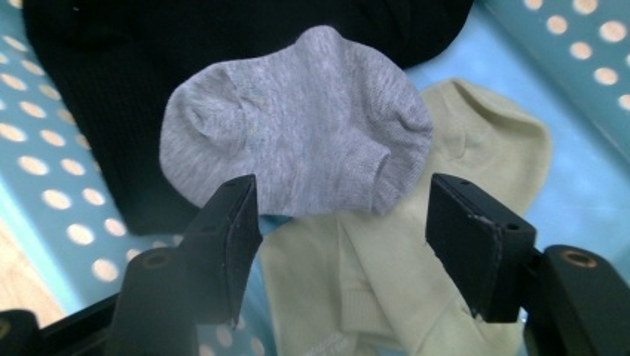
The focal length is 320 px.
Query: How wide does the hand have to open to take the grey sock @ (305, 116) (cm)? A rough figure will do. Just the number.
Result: 8
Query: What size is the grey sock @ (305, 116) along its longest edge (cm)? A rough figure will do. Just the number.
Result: 12
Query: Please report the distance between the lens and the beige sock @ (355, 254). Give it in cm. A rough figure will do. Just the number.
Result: 15
